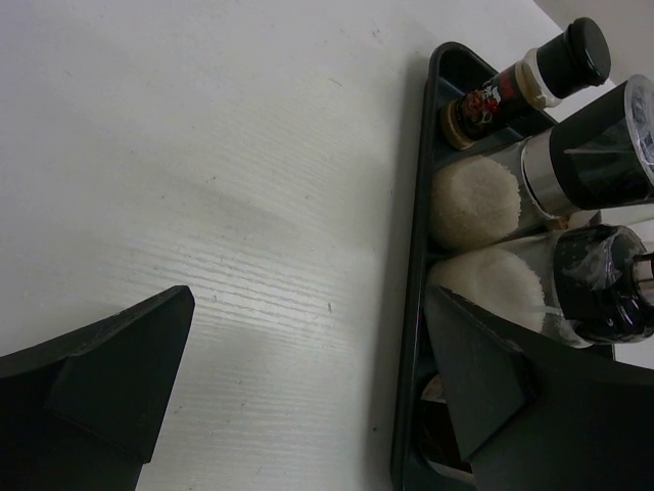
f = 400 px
- I'm aiming for the black tray at pixel [457, 71]: left or right from here? Return JSON.
- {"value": "right"}
- Forward gap along the approach axis between gripper tips and the black tray at pixel [457, 71]? Use millimetres. Return JSON.
- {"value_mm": 237}
- Still short of the small brown bottle at pixel [573, 61] after the jaws advance 80 mm straight ahead? Return JSON.
- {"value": true}
